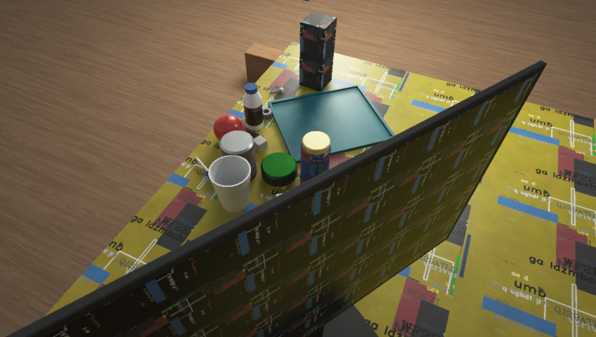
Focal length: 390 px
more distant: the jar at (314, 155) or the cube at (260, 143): the cube
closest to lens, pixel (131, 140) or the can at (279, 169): the can at (279, 169)
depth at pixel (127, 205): 1.896 metres
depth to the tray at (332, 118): 1.052 metres
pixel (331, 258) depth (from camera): 0.419 metres
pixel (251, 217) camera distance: 0.280 metres
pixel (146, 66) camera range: 2.686 metres
